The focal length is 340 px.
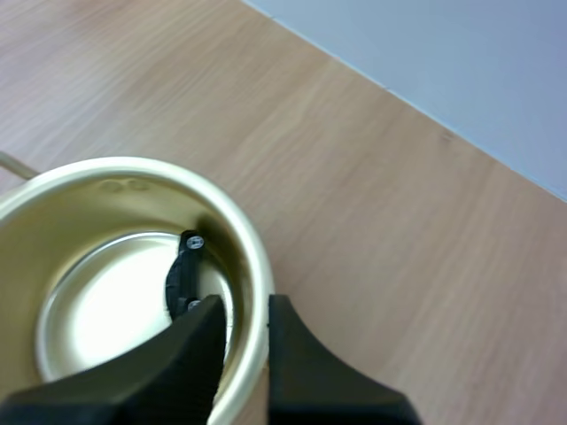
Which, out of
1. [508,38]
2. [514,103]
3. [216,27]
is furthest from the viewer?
[216,27]

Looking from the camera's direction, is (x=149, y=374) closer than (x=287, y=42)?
Yes

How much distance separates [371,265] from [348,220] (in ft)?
0.129

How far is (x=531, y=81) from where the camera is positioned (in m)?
0.243

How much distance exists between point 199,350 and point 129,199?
143mm

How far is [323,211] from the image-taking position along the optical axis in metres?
0.274

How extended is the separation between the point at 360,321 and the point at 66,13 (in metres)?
0.389

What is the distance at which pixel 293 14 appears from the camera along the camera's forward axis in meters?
0.330

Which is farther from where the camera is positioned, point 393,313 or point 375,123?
point 375,123

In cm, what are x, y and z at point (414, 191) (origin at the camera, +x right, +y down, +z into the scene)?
(10.8, -2.1, 28.8)

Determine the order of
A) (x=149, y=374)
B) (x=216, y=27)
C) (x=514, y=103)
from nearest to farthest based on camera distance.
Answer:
(x=149, y=374) → (x=514, y=103) → (x=216, y=27)

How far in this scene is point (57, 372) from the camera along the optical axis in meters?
0.202

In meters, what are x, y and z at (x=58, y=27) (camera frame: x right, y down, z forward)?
(-0.214, -0.178, 0.322)

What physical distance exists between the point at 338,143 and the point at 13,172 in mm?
231

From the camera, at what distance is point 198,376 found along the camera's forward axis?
89 mm

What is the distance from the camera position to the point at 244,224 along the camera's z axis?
18.4 centimetres

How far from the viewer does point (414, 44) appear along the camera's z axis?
10.87 inches

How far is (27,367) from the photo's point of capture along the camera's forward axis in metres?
0.197

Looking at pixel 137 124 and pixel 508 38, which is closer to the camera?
pixel 508 38

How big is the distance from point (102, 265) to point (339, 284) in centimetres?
16.5

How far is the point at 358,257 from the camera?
26.1 cm

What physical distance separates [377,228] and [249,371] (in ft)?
0.519

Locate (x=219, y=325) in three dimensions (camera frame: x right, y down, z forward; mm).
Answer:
(-21, 34, 107)
